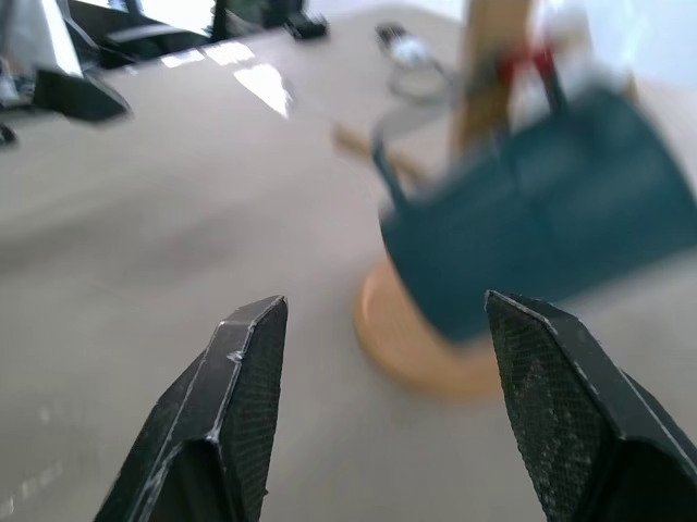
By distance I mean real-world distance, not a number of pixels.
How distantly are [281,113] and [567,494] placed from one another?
19.92 inches

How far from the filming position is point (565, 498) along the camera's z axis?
67mm

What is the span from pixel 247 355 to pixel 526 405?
0.053 m

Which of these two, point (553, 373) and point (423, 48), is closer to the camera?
point (553, 373)

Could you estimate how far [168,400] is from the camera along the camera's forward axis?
0.066m

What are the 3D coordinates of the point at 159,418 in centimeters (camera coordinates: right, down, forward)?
(-2.7, 2.3, 6.3)

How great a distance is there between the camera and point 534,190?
0.529ft

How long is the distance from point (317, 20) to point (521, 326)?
717 mm

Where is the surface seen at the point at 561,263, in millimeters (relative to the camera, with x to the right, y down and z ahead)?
(84, 1, 164)

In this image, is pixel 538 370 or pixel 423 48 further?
pixel 423 48

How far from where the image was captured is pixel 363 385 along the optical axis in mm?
258

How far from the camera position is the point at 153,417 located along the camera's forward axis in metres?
0.064

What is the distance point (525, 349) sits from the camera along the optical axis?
82mm

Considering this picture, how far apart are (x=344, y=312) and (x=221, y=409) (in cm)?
23.7

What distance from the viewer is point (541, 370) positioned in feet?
0.247

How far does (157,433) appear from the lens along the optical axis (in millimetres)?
61

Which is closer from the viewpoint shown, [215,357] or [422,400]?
[215,357]

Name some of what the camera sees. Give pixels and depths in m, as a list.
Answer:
- mug [533,230]: 0.163 m
